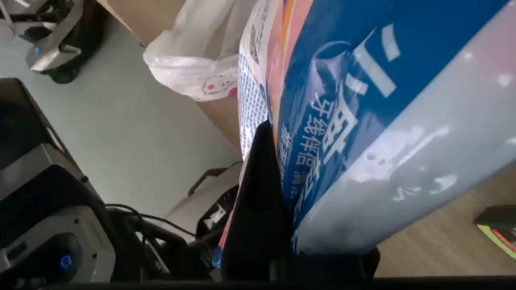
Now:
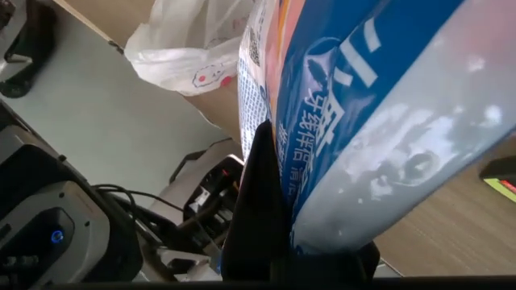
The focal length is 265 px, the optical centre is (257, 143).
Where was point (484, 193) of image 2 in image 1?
[474, 239]
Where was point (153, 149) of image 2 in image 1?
[174, 146]
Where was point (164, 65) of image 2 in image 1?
[177, 71]
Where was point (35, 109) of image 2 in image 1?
[75, 99]
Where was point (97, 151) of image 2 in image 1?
[124, 142]
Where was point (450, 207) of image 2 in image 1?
[437, 248]
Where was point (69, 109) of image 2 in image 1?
[105, 99]
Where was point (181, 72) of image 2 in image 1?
[192, 78]
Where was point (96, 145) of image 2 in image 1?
[123, 135]
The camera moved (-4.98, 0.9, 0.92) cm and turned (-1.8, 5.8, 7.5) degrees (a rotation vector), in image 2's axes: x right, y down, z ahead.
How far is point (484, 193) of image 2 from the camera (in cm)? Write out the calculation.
Same point in image 1: (474, 239)
Lens distortion: small
Without the rotation = (474, 239) rotated by (1.8, -5.8, -7.5) degrees = (440, 198)
Parallax in x = 440 − 484 = -44 px
Pixels from centre = 440 − 257 = 183 px
Depth = (focal length × move right − pixels from centre × move ahead) ÷ parallax = (265 × (-4.98) − 183 × 0.92) ÷ (-44) = (-1319.7 − 168.36) ÷ (-44) = -1488.06 ÷ (-44) = 33.8 cm
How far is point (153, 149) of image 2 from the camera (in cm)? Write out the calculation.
Same point in image 1: (174, 146)
Lens distortion: small
Without the rotation = (174, 146) rotated by (1.8, -5.8, -7.5) degrees = (144, 151)
Parallax in x = 144 − 153 = -9 px, too small to triangulate
Depth ≈ 129.0 cm
